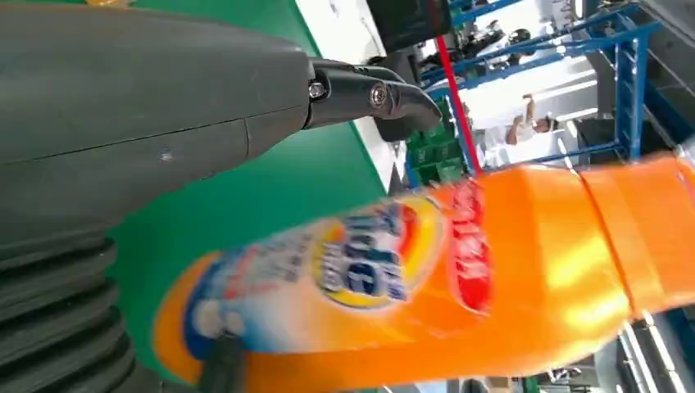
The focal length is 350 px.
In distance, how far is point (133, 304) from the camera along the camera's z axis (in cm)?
31.1

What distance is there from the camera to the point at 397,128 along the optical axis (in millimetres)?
1054

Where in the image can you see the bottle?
(426, 277)

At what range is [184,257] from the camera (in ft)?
1.21
